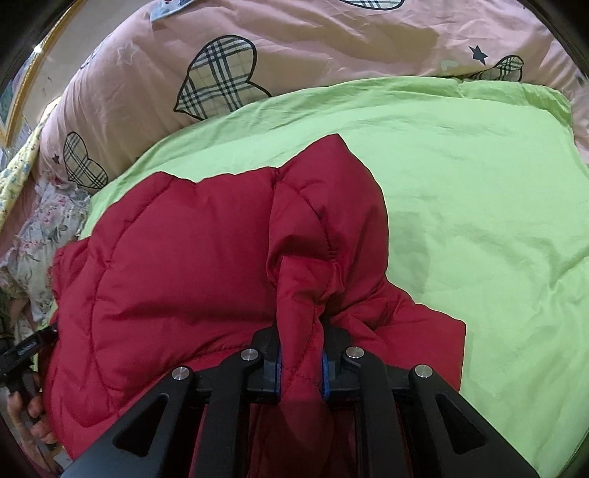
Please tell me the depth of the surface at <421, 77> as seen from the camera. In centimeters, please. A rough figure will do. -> 29 centimeters.
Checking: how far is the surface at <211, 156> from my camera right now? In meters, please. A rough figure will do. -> 0.35 meters.
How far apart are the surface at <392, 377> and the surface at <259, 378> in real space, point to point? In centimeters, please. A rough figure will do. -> 5 centimeters.
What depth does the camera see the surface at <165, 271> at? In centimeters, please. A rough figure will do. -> 11 centimeters.
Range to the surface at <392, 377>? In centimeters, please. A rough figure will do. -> 7 centimeters.
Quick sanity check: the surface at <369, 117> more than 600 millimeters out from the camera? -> No.
